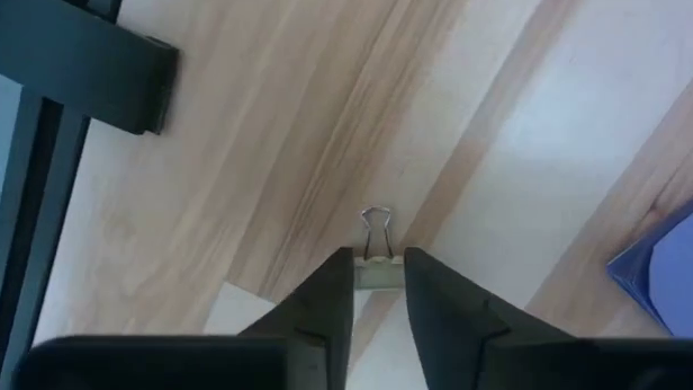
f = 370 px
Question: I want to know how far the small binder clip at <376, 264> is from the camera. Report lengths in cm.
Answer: About 10.0 centimetres.

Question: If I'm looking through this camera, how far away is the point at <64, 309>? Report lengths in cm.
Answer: About 11.3 centimetres.

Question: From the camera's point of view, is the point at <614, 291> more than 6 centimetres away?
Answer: Yes.

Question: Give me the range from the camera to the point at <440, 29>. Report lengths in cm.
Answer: About 8.3 centimetres.

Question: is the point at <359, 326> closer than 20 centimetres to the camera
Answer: Yes.

